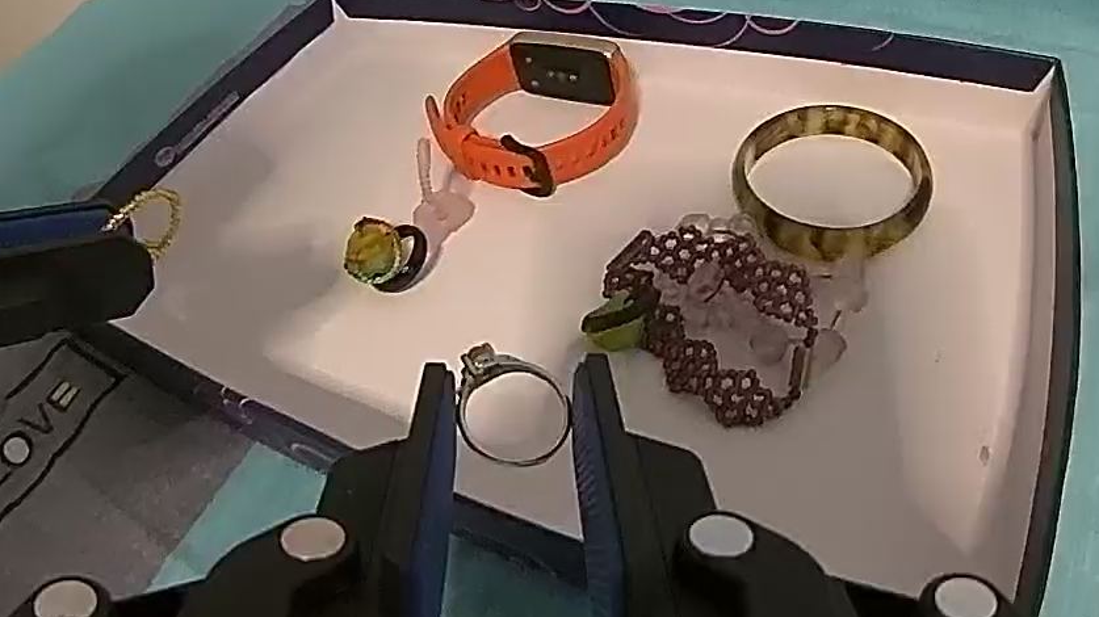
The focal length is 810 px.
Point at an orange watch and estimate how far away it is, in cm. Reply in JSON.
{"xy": [552, 66], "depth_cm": 28.8}
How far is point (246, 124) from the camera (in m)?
0.313
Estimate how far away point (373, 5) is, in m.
0.346
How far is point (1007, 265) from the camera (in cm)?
19.5
